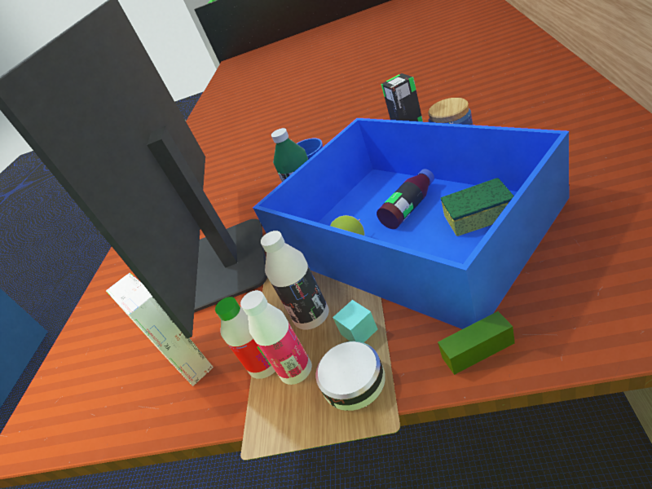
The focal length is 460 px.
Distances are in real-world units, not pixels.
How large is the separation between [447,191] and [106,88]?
0.578 m

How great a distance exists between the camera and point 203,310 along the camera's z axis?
0.816 meters

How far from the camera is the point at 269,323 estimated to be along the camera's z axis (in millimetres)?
563

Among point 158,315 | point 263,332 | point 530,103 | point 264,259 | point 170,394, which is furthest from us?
point 530,103

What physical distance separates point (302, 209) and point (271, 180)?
0.894ft

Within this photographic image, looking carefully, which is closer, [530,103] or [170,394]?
[170,394]

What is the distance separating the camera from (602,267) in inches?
23.95

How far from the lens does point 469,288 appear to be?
53.7cm

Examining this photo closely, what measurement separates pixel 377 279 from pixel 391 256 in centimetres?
7.4

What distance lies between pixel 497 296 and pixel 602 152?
1.241 feet

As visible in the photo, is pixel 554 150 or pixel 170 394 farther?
pixel 170 394

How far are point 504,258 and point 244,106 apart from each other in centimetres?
122.1

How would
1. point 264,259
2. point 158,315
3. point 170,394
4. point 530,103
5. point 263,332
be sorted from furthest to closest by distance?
point 530,103, point 264,259, point 170,394, point 158,315, point 263,332

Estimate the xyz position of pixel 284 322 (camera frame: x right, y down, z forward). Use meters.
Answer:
(-0.053, 0.098, 0.578)

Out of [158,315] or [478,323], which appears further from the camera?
[158,315]

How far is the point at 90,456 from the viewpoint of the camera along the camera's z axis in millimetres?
650

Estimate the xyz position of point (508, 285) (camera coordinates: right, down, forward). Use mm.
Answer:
(250, 56, 626)

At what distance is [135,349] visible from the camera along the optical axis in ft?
2.610

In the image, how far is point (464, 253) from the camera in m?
0.706

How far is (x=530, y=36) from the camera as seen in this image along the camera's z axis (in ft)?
4.074

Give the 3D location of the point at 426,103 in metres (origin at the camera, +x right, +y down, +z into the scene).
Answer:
(0.251, -0.350, 1.141)

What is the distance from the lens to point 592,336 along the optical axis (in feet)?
1.775

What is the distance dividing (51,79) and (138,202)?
169mm
